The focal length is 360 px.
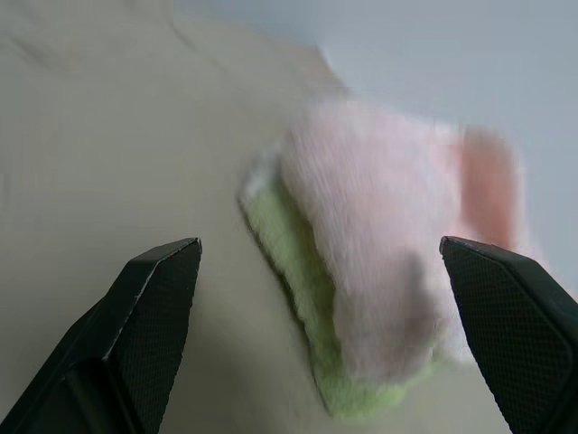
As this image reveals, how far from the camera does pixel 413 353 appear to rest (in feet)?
0.386

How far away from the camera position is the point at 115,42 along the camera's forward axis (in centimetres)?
23.4

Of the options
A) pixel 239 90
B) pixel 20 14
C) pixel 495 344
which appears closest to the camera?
pixel 495 344

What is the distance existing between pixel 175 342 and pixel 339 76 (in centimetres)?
60.1

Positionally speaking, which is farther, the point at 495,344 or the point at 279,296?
the point at 279,296

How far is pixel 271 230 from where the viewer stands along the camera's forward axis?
0.170 metres

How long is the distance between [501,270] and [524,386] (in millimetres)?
23

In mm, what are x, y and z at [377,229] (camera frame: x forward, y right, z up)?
(119, 29, -4)

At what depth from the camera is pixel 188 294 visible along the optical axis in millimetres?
94

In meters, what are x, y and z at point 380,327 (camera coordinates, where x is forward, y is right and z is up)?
(0.120, 0.031, -0.037)

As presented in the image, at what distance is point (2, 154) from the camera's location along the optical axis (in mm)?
137

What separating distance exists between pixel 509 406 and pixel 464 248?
0.122 feet

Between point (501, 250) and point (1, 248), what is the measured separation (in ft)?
0.490

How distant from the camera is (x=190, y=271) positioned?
97 mm

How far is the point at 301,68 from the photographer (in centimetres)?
48.0

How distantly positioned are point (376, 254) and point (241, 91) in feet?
0.793

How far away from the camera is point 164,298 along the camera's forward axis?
7.7 centimetres

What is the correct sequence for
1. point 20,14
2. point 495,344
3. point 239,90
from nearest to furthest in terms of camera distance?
point 495,344
point 20,14
point 239,90

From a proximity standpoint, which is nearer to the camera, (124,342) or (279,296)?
(124,342)

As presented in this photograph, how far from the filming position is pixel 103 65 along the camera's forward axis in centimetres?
21.1

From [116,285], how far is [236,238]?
110 mm

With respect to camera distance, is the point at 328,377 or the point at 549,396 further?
the point at 328,377

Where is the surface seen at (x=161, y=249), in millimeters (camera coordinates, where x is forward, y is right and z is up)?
(90, -32, -8)
